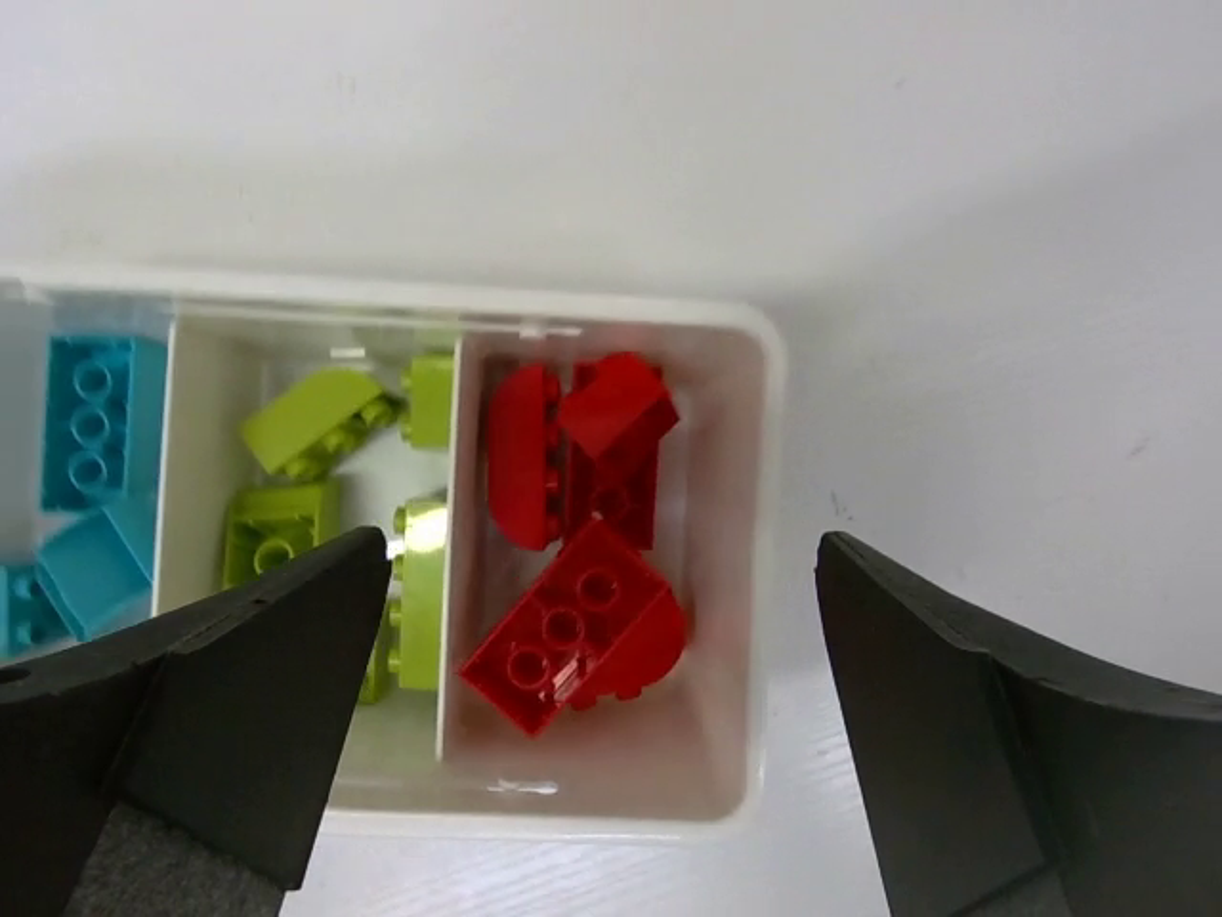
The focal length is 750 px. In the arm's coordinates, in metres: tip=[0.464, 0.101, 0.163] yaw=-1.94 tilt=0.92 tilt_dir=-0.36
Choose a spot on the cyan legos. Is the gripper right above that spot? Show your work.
Cyan legos: pixel (94, 423)
Going straight down, the gripper lands at: (614, 529)
Offset right in the picture ≈ -0.186 m
Offset up in the picture ≈ 0.034 m
Picture right, in the arm's axes = (cos(yaw), sin(yaw)) = (cos(-1.94), sin(-1.94)) = (-0.361, -0.933)
Picture up, in the arm's axes = (-sin(yaw), cos(yaw)) = (0.933, -0.361)
Move = offset right × picture right + offset up × picture up = -0.186 × (-0.361, -0.933) + 0.034 × (0.933, -0.361) = (0.099, 0.161) m
Goal = tip + move = (0.464, 0.101) + (0.099, 0.161) = (0.563, 0.262) m
Distance to move = √(0.099² + 0.161²) = 0.189 m
Lined up (within 0.02 m)? 0.189 ≥ 0.02, so no
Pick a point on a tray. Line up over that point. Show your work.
Tray: pixel (755, 575)
Going straight down, the gripper lands at: (614, 529)
Offset right in the picture ≈ 0.039 m
Offset up in the picture ≈ -0.011 m
Picture right, in the arm's axes = (cos(yaw), sin(yaw)) = (cos(-1.94), sin(-1.94)) = (-0.361, -0.933)
Picture up, in the arm's axes = (-sin(yaw), cos(yaw)) = (0.933, -0.361)
Move = offset right × picture right + offset up × picture up = 0.039 × (-0.361, -0.933) + (-0.011) × (0.933, -0.361) = (-0.024, -0.032) m
Goal = tip + move = (0.464, 0.101) + (-0.024, -0.032) = (0.440, 0.069) m
Distance to move = √((-0.024)² + (-0.032)²) = 0.040 m
Lined up before moving (within 0.02 m)? 0.040 ≥ 0.02, so no
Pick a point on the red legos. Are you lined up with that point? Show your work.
Red legos: pixel (569, 627)
Going straight down, the gripper lands at: (614, 529)
Offset right in the picture ≈ -0.012 m
Offset up in the picture ≈ -0.027 m
Picture right, in the arm's axes = (cos(yaw), sin(yaw)) = (cos(-1.94), sin(-1.94)) = (-0.361, -0.933)
Picture up, in the arm's axes = (-sin(yaw), cos(yaw)) = (0.933, -0.361)
Move = offset right × picture right + offset up × picture up = -0.012 × (-0.361, -0.933) + (-0.027) × (0.933, -0.361) = (-0.021, 0.021) m
Goal = tip + move = (0.464, 0.101) + (-0.021, 0.021) = (0.443, 0.122) m
Distance to move = √((-0.021)² + 0.021²) = 0.030 m
Lined up (within 0.02 m)? 0.030 ≥ 0.02, so no
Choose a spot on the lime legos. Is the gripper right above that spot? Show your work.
Lime legos: pixel (289, 526)
Going straight down, the gripper lands at: (614, 529)
Offset right in the picture ≈ -0.112 m
Offset up in the picture ≈ -0.002 m
Picture right, in the arm's axes = (cos(yaw), sin(yaw)) = (cos(-1.94), sin(-1.94)) = (-0.361, -0.933)
Picture up, in the arm's axes = (-sin(yaw), cos(yaw)) = (0.933, -0.361)
Move = offset right × picture right + offset up × picture up = -0.112 × (-0.361, -0.933) + (-0.002) × (0.933, -0.361) = (0.039, 0.105) m
Goal = tip + move = (0.464, 0.101) + (0.039, 0.105) = (0.503, 0.206) m
Distance to move = √(0.039² + 0.105²) = 0.112 m
Lined up (within 0.02 m)? 0.112 ≥ 0.02, so no
